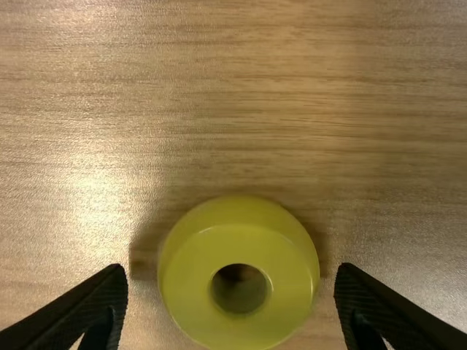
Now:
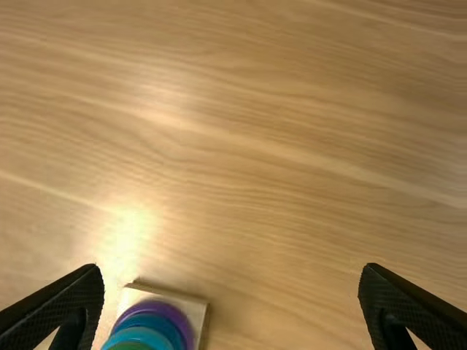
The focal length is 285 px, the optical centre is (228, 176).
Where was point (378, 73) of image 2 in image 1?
out of view
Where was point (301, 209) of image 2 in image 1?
out of view
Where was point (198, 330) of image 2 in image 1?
out of view
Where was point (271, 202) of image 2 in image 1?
out of view
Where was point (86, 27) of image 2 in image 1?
out of view
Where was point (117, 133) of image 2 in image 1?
out of view
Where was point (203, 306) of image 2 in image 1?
out of view
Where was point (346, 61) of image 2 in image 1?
out of view
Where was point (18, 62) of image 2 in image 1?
out of view
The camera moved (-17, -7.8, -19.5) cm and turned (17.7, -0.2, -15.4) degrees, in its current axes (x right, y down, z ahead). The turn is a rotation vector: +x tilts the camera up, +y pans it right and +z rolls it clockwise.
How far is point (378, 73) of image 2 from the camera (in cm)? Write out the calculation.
Same point in image 1: out of view, so can't triangulate
Depth by eye ≈ 29.9 cm
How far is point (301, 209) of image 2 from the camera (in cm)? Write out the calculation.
Same point in image 1: out of view, so can't triangulate
Depth by eye ≈ 29.2 cm
